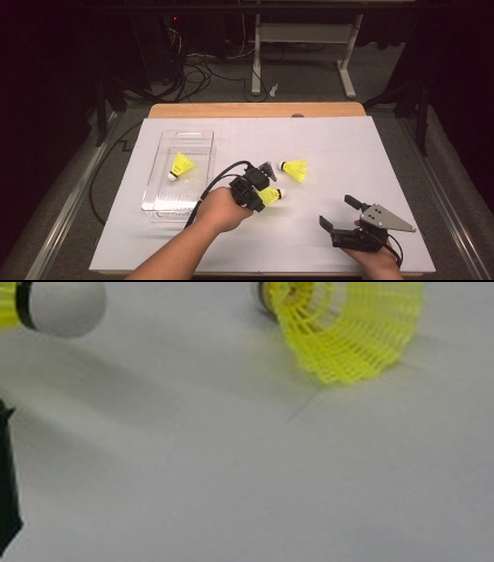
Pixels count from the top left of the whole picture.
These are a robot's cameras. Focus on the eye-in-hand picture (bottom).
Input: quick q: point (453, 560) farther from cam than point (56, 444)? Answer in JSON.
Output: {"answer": false}
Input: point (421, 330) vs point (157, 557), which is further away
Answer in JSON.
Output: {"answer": "point (421, 330)"}
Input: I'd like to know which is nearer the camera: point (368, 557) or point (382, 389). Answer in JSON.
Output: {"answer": "point (368, 557)"}
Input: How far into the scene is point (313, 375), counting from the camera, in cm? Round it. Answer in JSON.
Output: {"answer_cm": 24}
